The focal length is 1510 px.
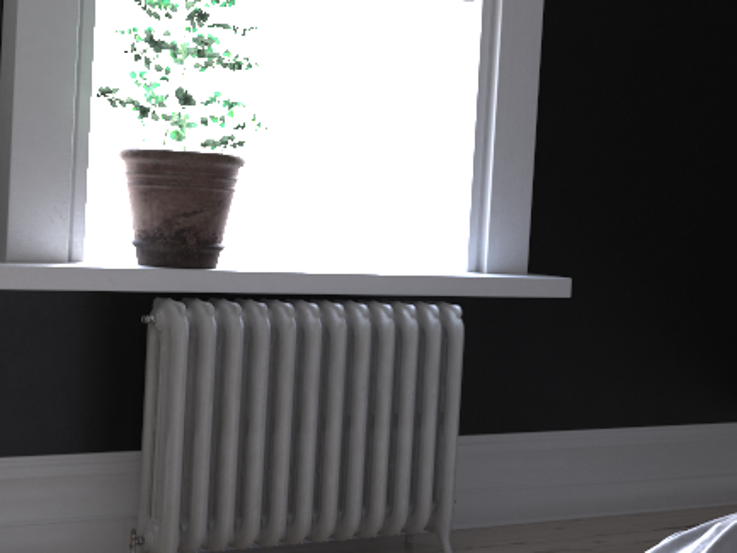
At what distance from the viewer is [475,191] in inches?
203

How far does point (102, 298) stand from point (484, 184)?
1.38 m

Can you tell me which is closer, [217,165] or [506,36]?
[217,165]

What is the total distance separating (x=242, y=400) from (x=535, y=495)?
4.61 feet

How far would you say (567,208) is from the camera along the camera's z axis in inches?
217

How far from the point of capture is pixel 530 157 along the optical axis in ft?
17.1

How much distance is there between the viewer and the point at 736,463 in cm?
601

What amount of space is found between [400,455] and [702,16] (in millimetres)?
2209

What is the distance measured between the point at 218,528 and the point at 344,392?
0.59 meters

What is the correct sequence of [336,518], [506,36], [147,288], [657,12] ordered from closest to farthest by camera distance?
[147,288], [336,518], [506,36], [657,12]

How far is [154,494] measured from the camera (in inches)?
175

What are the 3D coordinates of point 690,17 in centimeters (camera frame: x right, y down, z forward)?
(124, -99, 574)

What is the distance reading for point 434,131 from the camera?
5.51m

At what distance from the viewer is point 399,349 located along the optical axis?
4.82 m

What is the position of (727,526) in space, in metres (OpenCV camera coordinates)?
(0.65, 0.45, 2.71)

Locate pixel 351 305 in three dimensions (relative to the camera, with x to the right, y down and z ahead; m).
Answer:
(-0.05, 0.09, 4.72)

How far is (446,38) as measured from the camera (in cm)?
546

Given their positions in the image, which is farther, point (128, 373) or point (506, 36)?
point (506, 36)

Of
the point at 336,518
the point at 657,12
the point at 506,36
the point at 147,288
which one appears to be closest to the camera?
the point at 147,288

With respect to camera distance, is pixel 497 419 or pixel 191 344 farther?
pixel 497 419

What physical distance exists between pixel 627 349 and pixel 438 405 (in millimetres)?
1090

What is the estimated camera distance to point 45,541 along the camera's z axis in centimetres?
454

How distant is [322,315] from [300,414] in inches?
12.2
